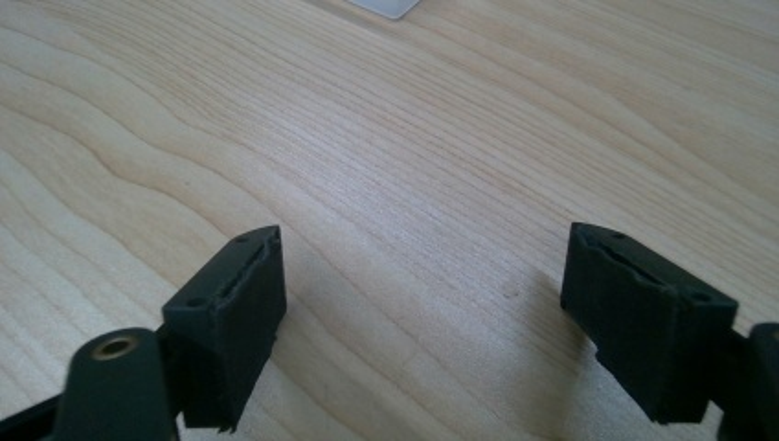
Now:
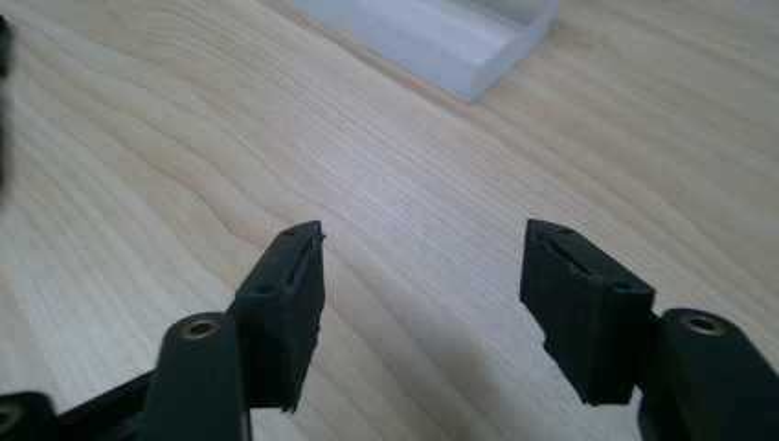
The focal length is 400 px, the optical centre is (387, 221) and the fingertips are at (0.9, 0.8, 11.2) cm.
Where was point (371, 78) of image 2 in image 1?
[284, 3]
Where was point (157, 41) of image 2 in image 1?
out of view
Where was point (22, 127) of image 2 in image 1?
out of view
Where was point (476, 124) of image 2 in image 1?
[405, 40]
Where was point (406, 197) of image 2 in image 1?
[336, 125]
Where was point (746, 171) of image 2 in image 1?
[699, 65]
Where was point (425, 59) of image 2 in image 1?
out of view
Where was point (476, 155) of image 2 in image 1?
[405, 71]
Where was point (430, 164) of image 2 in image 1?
[354, 84]
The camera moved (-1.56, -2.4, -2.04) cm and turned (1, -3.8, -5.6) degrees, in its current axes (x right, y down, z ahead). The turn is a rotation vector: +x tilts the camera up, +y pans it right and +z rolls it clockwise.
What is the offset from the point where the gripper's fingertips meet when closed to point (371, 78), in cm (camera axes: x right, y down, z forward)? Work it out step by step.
In image 1: (284, 3)
Lens distortion: small
With the camera's turn undone = (284, 3) rotated by (-1, 3.8, 5.6) degrees = (333, 7)
Shift in y = 7 - 78 = -71 px
Pixels from centre = 7 - 221 = -214 px
Depth = (focal length * move down - pixels from centre * move ahead) / shift = (400 * (-2.4) - (-214) * (-2.04)) / (-71) = (-960 - 436.56) / (-71) = -1396.56 / (-71) = 19.7 cm
Right of the camera = (x - centre x) * depth / focal length = (371 - 387) * 19.7 / 400 = -0.8 cm
Down from the camera = (y - centre y) * depth / focal length = (78 - 221) * 19.7 / 400 = -7.0 cm
Offset = (right, down, depth) - fingertips = (-0.8, -7.0, 19.7) - (0.9, 0.8, 11.2) = (-1.7, -7.8, 8.5) cm
Between the fingers? no
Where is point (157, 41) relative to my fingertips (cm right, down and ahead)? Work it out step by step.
In image 1: out of view, so can't triangulate
Depth ~ 21.2 cm
Right of the camera ~ -12.4 cm
Down from the camera ~ -9.7 cm
Offset = (right, down, depth) - fingertips = (-12.4, -9.7, 21.2) - (0.9, 0.8, 11.2) = (-13.3, -10.5, 10.0) cm
Between the fingers? no
